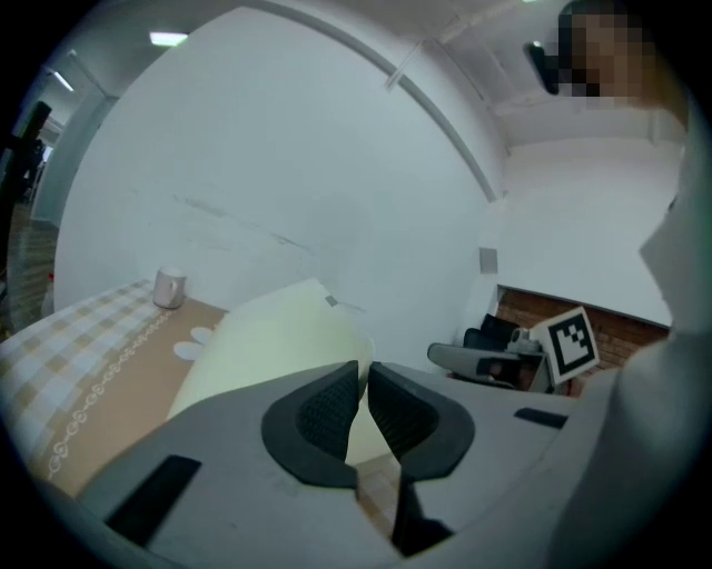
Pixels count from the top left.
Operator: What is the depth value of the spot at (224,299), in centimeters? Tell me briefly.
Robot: Its depth is about 46.3 cm.
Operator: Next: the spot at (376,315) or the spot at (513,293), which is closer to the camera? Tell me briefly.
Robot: Looks like the spot at (376,315).
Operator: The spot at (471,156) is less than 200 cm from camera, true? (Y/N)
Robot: Y
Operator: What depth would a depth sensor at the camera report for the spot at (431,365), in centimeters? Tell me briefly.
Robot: That's 111.9 cm.
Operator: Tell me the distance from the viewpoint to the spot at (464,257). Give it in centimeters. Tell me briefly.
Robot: Maybe 107.7 cm.
